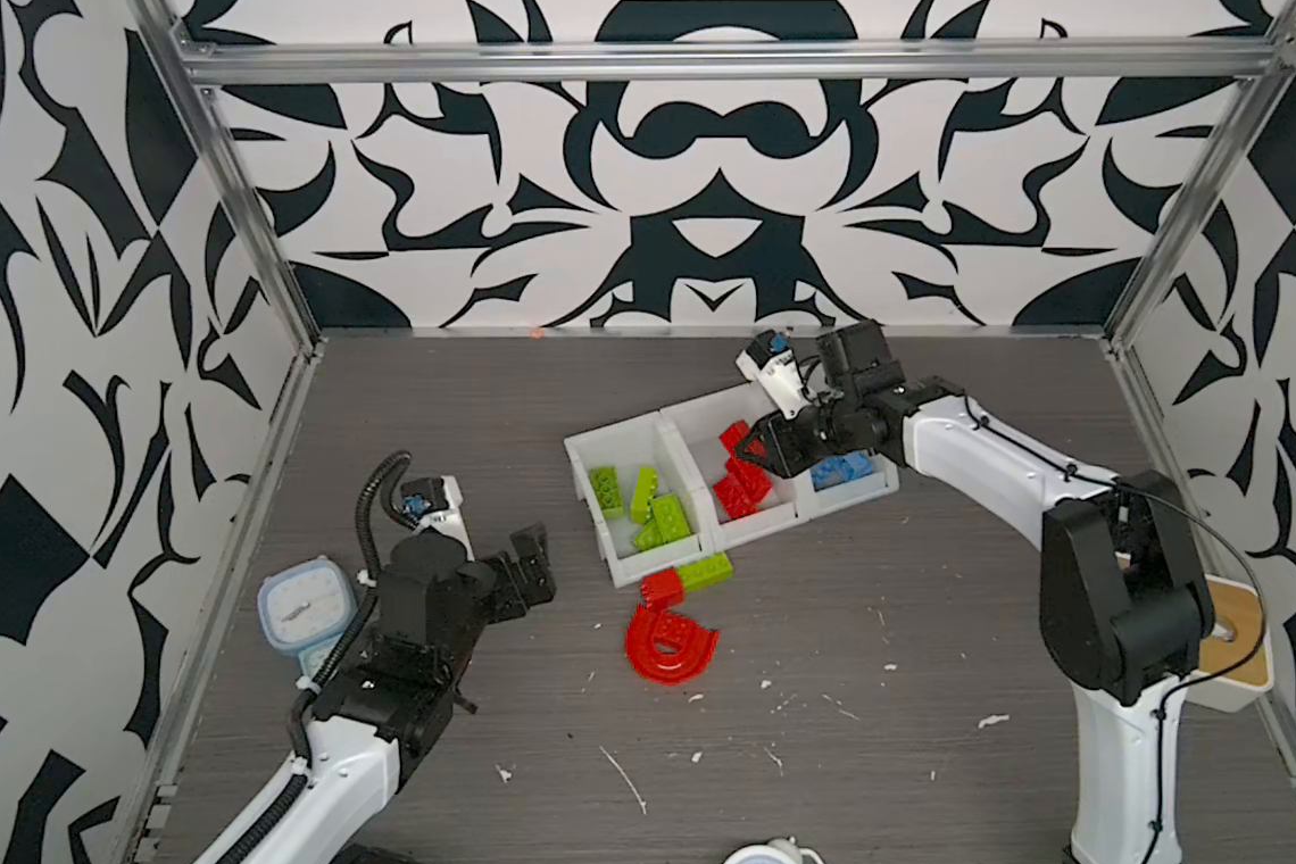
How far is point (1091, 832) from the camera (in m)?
0.656
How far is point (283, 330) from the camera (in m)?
1.241
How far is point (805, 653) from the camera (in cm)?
94.1
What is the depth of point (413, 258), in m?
1.181
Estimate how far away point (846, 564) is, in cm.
100.0
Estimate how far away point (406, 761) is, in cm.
60.2
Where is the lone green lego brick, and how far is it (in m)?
(605, 479), 1.044 m
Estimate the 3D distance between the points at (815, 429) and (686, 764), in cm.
36.0
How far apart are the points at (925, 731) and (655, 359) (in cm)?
63.7
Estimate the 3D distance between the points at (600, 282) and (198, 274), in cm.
50.3
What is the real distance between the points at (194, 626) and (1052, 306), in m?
1.201
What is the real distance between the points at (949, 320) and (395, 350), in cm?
81.2
